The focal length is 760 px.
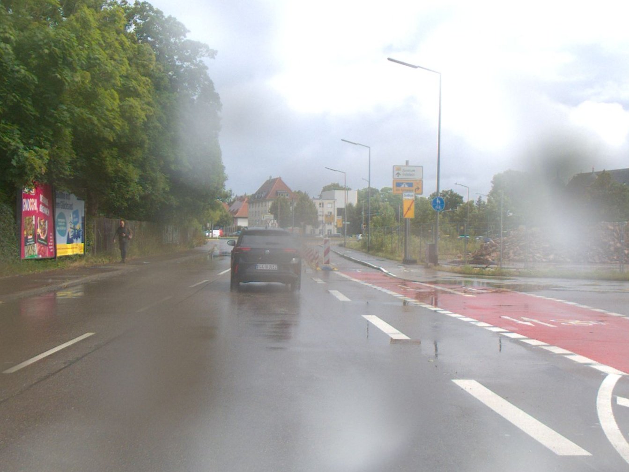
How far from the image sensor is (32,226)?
84.3ft

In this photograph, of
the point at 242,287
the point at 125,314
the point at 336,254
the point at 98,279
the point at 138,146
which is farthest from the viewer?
the point at 336,254

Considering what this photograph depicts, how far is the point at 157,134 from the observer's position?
33527mm

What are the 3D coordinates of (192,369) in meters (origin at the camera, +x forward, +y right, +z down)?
(8.14, -1.31, 1.37)

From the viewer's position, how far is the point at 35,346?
32.2 ft

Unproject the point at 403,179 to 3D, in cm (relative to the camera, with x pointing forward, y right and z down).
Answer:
(4021, 475, -284)

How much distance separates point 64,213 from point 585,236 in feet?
97.6

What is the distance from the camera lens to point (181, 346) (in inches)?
380

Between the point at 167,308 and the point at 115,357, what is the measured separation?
18.0ft

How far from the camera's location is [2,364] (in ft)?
28.1

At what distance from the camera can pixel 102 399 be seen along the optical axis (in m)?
6.68

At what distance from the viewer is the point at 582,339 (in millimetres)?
11029

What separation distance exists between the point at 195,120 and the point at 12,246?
24725 mm

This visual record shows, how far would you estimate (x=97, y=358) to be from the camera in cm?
867

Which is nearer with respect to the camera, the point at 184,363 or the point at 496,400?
the point at 496,400

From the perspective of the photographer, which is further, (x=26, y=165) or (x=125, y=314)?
(x=26, y=165)

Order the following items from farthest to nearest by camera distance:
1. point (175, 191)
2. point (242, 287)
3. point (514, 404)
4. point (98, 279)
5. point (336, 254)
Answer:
point (175, 191) > point (336, 254) > point (98, 279) > point (242, 287) > point (514, 404)

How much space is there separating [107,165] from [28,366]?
1965 cm

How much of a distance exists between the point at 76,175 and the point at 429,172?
64.4 feet

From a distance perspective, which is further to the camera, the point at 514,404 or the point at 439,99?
the point at 439,99

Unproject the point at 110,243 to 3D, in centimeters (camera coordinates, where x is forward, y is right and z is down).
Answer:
(3698, -1000, 35)

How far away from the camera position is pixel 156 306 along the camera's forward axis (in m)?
15.0

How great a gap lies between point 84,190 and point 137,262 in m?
4.67
